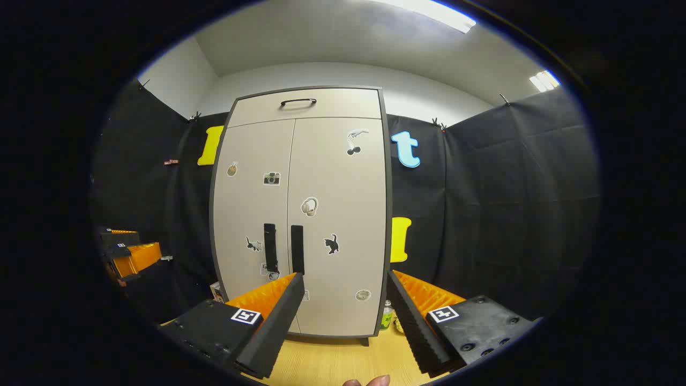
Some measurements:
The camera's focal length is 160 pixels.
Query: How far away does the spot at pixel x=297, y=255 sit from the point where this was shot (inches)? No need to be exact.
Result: 14 in.
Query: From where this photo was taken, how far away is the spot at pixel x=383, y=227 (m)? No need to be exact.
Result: 0.37 m.
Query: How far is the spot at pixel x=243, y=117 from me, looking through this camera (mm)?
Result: 351 mm.
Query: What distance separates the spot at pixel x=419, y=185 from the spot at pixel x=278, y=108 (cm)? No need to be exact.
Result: 84 cm.
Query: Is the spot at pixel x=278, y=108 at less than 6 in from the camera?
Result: No.
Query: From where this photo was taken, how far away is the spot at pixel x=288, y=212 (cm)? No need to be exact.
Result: 37 cm.
